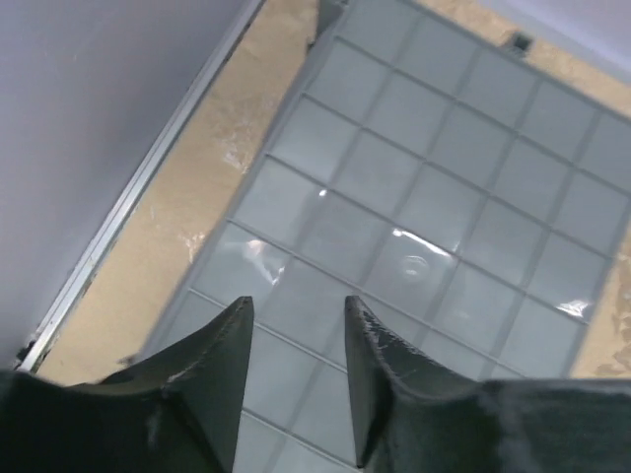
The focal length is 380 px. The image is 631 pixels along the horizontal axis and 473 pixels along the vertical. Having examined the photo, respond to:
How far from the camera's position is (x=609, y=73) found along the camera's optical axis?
47.0 centimetres

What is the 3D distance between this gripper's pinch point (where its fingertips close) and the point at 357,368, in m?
0.06

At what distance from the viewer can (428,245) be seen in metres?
0.26

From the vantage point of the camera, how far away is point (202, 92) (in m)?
0.44

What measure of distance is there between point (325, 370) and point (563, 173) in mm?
213

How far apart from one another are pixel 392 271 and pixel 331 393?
0.09 meters

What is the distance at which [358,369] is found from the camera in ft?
0.31

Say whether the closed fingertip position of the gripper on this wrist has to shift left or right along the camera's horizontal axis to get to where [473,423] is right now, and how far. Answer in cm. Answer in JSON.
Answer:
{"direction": "right", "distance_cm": 2.3}

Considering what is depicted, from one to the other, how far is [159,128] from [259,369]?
1.035 feet

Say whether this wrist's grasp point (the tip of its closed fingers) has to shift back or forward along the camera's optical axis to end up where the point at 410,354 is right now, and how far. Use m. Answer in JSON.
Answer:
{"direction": "back", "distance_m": 0.060}

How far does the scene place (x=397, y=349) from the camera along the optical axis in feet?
0.30

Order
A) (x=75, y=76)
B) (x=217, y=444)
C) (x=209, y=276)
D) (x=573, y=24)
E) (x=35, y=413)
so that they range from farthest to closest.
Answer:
1. (x=573, y=24)
2. (x=75, y=76)
3. (x=209, y=276)
4. (x=217, y=444)
5. (x=35, y=413)

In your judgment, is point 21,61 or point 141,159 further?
point 141,159

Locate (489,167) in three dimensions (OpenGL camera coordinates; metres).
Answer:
(0.117, 0.051, -0.265)

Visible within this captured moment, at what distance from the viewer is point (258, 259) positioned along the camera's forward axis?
0.24m

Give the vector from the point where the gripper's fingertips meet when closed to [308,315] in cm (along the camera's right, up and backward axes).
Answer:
(0.0, -2.3, -9.5)

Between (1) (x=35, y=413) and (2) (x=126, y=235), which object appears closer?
(1) (x=35, y=413)

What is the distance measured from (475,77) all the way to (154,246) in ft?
1.11

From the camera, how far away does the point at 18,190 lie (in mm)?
292

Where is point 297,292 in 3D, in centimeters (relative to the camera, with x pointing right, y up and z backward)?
(-1.5, -3.3, -24.4)

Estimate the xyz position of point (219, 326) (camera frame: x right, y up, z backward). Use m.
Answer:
(-0.028, -0.024, -0.108)

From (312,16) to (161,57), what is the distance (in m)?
0.18

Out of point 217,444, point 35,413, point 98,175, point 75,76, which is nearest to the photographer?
point 35,413

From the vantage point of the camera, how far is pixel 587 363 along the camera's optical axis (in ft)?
1.39

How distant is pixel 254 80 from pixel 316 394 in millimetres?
350

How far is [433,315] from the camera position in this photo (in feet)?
0.82

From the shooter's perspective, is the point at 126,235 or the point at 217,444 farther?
the point at 126,235
